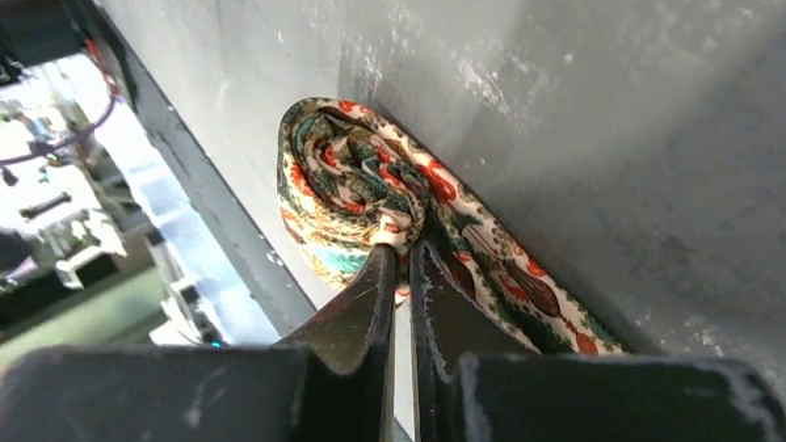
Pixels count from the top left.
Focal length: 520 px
The gap between the jaw tips and the fabric at (x=360, y=188) is about 2.2 centimetres.
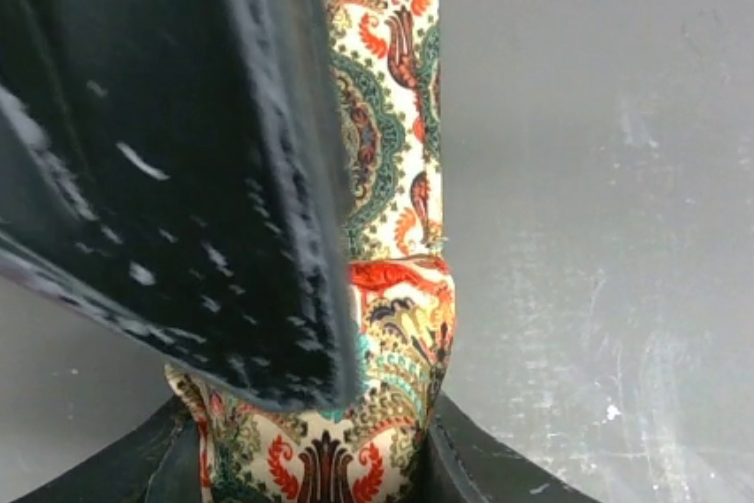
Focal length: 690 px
The gap between the jaw tips and the fabric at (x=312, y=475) is about 4.2 centimetres.
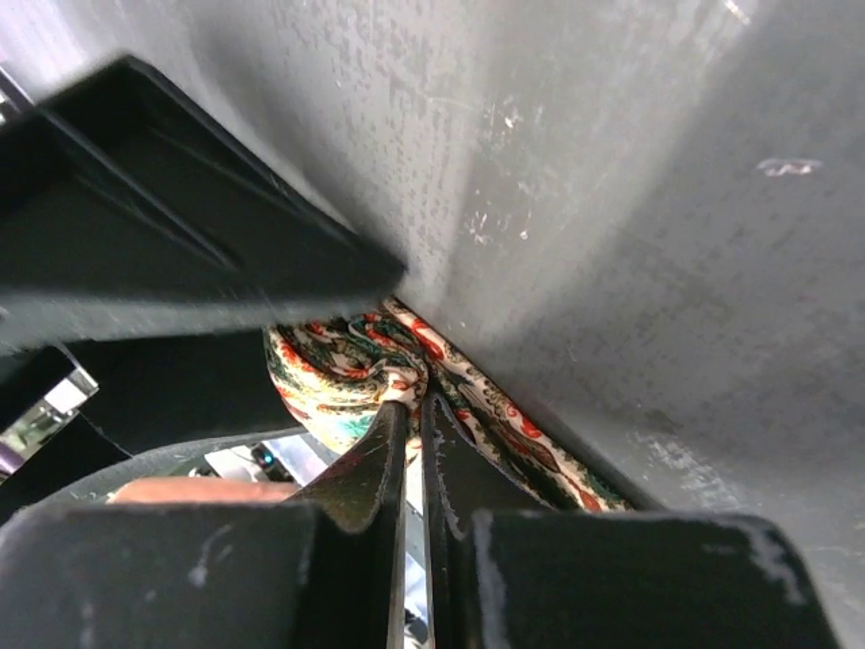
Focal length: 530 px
The gap between the jaw tips and the fabric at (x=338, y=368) is about 2.4 centimetres.
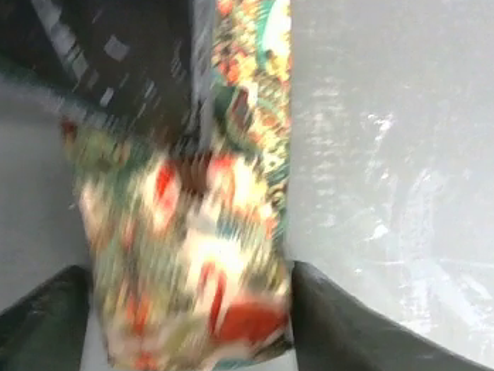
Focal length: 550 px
The gap between the jaw tips and the fabric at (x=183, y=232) is about 3.8 centimetres.
